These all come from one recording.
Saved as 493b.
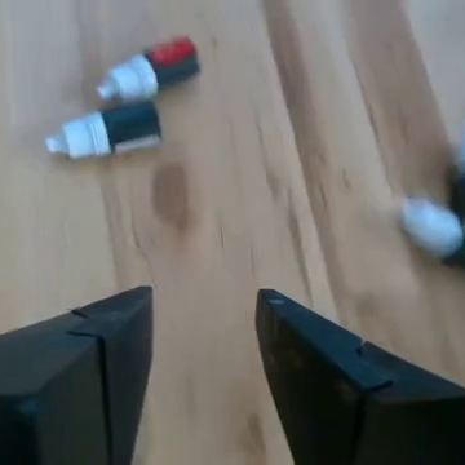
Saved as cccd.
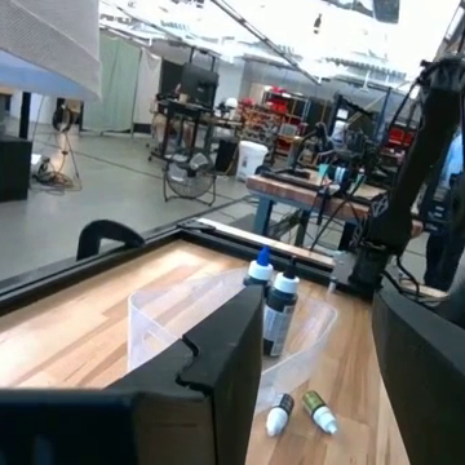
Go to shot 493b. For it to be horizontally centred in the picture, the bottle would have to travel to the right.
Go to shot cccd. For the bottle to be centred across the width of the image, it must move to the left.
